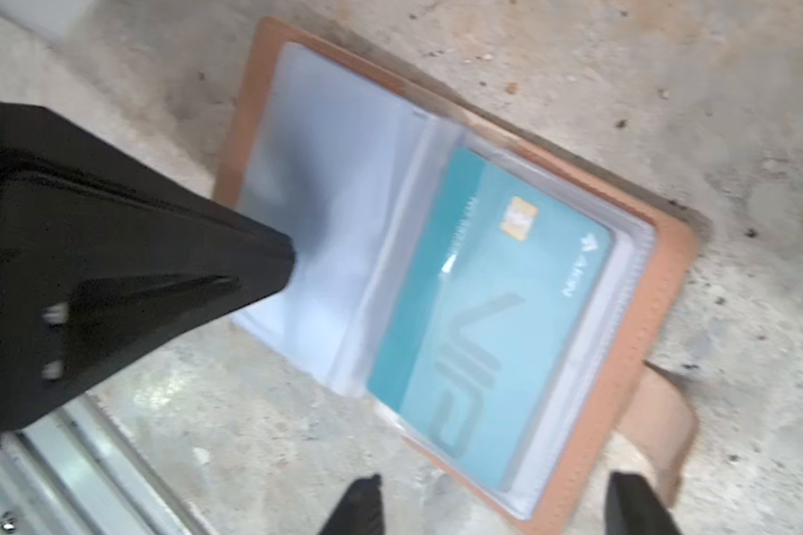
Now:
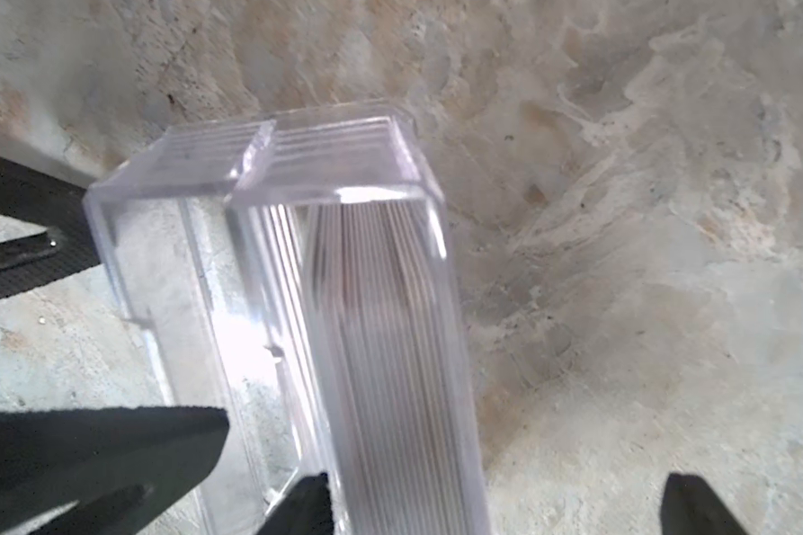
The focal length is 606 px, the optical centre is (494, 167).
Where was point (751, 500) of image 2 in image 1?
out of view
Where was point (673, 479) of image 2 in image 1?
on the gripper
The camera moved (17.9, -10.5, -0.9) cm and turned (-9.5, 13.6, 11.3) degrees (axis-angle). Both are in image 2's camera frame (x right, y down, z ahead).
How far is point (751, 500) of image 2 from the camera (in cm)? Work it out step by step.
In image 1: out of view, so can't triangulate
Estimated depth ≈ 15.5 cm
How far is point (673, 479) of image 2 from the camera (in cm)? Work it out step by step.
In image 1: it moves with the camera, so can't triangulate
Estimated depth ≈ 8.8 cm
